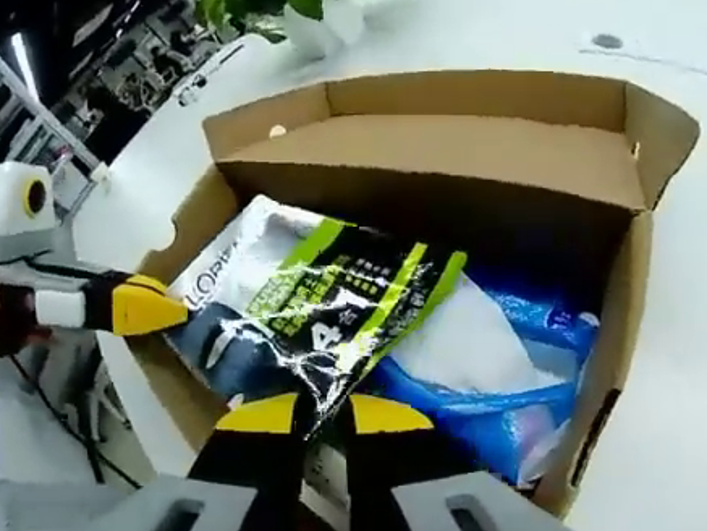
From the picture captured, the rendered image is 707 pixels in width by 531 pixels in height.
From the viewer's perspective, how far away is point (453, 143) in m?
0.18

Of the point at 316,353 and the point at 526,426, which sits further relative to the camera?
the point at 316,353

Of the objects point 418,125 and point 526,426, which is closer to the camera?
point 526,426

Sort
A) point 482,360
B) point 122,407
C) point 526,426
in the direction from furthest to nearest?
1. point 122,407
2. point 482,360
3. point 526,426

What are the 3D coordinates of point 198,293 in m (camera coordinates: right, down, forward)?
(-0.095, 0.018, 0.195)

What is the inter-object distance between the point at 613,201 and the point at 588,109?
0.497ft

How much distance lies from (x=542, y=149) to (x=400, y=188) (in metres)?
0.08

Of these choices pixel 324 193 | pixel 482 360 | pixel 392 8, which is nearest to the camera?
pixel 482 360

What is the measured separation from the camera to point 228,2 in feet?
1.30

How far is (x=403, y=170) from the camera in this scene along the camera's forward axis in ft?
0.49

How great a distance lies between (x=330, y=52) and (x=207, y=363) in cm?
56.4

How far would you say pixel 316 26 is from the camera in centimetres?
47.0

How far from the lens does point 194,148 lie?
60.2cm

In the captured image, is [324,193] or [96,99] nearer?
[324,193]

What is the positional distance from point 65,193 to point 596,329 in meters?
2.35

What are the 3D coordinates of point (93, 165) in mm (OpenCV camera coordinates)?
(-1505, -566, 1497)

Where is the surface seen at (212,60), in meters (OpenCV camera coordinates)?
(-0.622, -0.926, 1.246)

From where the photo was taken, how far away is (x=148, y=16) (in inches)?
156.08

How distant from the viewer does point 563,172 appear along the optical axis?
0.12 meters

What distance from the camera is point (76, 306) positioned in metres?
0.14

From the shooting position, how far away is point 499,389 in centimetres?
11.4

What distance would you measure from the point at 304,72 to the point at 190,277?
0.49m

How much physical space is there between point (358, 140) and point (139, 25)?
6.66 meters
